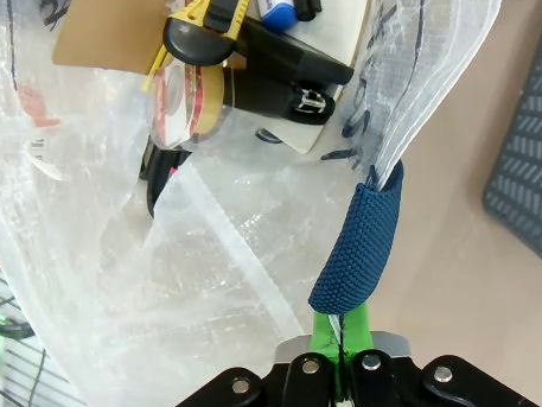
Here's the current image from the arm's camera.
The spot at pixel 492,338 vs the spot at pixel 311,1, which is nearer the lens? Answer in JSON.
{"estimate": "spot at pixel 311,1"}
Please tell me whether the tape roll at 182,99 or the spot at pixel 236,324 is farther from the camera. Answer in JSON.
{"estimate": "spot at pixel 236,324"}
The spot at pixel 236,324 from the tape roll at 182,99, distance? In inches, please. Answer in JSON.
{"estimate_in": 6.4}
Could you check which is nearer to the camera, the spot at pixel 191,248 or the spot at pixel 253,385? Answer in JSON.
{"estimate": "spot at pixel 253,385"}
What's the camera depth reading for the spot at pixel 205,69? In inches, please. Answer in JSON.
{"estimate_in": 8.7}
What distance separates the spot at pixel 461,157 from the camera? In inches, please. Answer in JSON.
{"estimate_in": 12.4}
